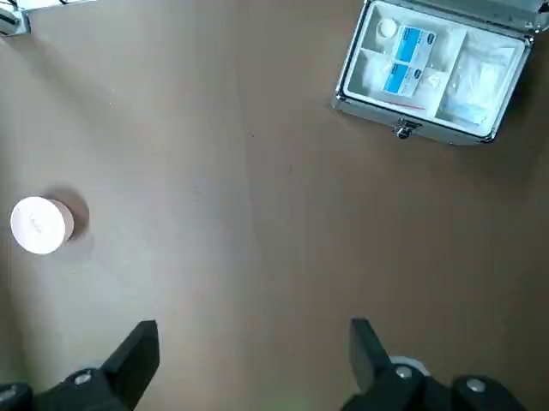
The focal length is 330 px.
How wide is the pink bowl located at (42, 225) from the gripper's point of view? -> 127 millimetres
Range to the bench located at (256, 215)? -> 674 millimetres
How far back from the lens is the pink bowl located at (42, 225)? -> 725 millimetres
